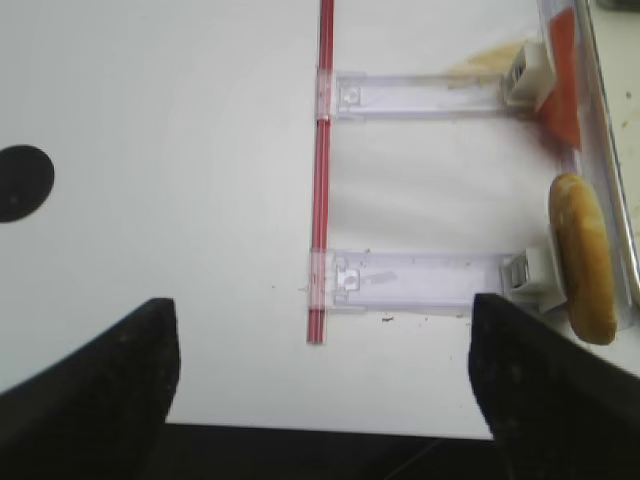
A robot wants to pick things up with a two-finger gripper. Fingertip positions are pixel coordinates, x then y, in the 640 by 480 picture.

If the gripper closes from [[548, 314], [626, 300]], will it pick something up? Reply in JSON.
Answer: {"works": true}

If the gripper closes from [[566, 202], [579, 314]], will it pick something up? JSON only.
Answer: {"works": false, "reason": "too_narrow"}

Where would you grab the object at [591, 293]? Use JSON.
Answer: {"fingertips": [[530, 306], [635, 276]]}

